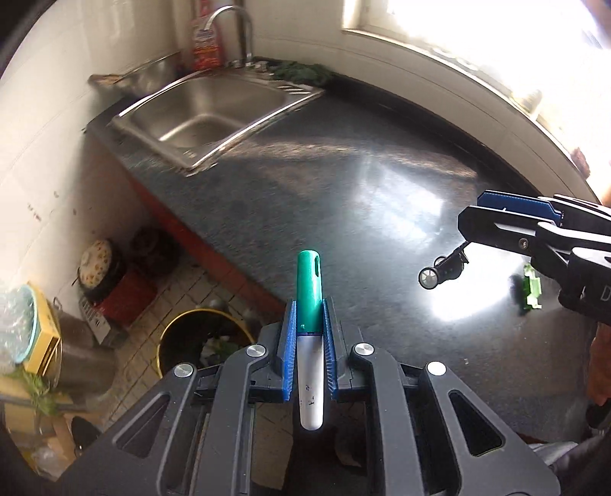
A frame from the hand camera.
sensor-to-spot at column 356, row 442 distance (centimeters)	70
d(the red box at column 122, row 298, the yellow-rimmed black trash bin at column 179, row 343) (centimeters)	53
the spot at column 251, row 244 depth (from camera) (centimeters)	27
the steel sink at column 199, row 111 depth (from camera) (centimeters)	64
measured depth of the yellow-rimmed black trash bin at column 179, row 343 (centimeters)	50
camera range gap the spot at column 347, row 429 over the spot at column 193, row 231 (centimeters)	46
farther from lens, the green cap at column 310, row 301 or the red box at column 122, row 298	red box
